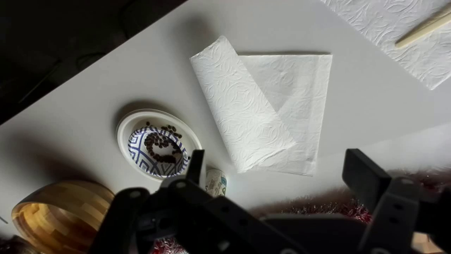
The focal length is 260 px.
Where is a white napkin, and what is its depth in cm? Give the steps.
Position in the image: (265, 90)
Opposite edges: (244, 172), (261, 55)
Apparent span = sqrt((261 - 244)^2 + (172 - 55)^2) = 118 px
Physical span ≈ 25.1 cm
Distance = focal length * physical span / apparent span = 260 * 25.1 / 118 = 55.3 cm
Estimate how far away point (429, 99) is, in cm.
45.9
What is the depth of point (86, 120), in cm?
65.3
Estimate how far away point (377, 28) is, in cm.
41.5
